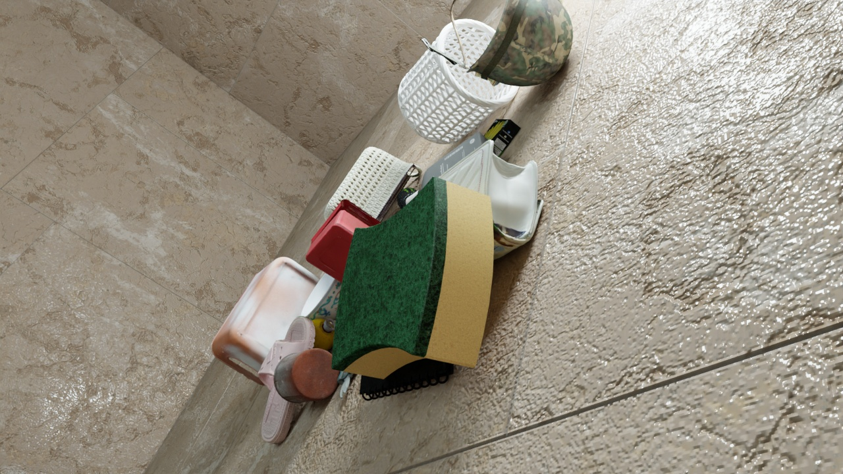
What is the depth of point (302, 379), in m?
1.017
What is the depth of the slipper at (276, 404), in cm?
113.5
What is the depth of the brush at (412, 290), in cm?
72.5
